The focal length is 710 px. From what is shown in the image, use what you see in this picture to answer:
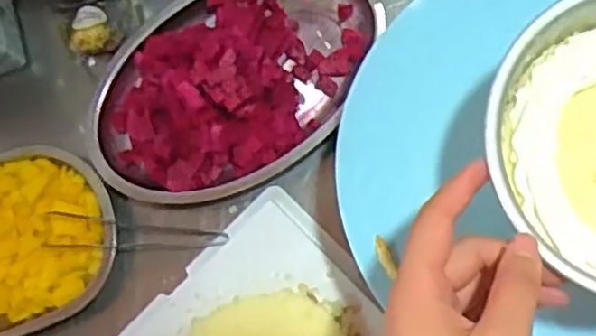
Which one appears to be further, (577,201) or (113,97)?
(113,97)

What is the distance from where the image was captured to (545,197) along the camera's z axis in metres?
0.369

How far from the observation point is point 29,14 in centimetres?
66.7

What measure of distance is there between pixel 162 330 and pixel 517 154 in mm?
339

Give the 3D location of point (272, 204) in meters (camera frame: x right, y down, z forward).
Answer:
(-0.021, 0.030, 0.589)

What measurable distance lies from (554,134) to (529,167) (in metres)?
0.024

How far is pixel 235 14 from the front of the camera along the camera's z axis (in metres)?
0.587

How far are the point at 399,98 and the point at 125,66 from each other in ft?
0.871

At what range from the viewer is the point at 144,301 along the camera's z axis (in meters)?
0.606

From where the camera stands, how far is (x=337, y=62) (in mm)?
612

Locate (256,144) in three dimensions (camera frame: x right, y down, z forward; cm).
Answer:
(-3.3, -1.9, 58.5)

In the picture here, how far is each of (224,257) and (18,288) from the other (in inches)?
6.79

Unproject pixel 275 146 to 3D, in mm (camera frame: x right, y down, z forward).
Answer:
(-17, -17, 585)

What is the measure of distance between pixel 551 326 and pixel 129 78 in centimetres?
40.3

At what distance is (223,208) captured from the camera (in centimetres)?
61.2

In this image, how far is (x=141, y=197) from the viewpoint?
2.016 ft

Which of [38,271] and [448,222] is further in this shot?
[38,271]

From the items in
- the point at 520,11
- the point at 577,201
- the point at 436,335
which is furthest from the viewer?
the point at 520,11

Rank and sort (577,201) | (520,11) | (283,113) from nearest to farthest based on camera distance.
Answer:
(577,201)
(520,11)
(283,113)

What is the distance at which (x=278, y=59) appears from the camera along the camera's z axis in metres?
0.615

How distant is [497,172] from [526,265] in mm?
52

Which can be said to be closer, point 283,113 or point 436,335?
point 436,335

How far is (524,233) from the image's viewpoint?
1.105ft
